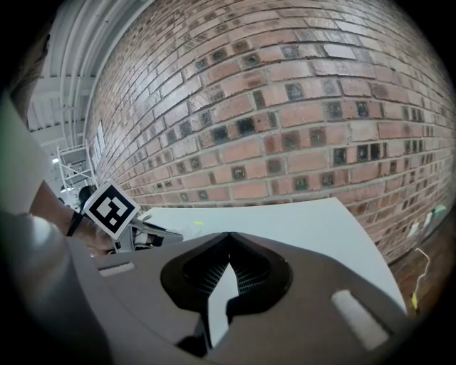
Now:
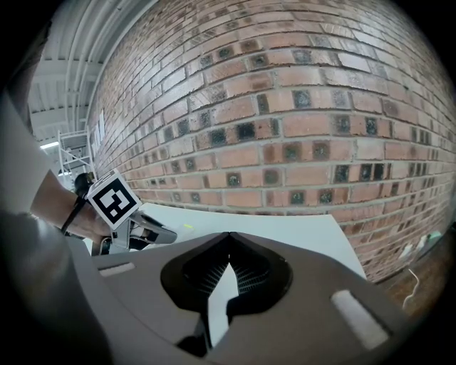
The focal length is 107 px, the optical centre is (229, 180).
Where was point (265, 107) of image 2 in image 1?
[261, 102]
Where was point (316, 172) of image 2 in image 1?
[316, 158]
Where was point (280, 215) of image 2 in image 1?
[286, 203]
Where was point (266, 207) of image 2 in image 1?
[272, 196]
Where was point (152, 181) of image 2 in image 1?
[158, 185]
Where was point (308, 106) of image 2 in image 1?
[301, 97]
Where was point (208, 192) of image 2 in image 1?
[215, 188]
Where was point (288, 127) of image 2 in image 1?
[285, 118]
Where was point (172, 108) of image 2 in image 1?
[172, 111]
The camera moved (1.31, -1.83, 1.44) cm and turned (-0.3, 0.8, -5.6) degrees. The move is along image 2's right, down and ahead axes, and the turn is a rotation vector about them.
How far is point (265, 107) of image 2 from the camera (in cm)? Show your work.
Same point in image 1: (261, 102)
Lens distortion: too large to triangulate
Depth ≈ 21.4 cm
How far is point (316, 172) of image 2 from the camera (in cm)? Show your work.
Same point in image 1: (316, 158)
Lens distortion: too large to triangulate
Depth ≈ 21.7 cm
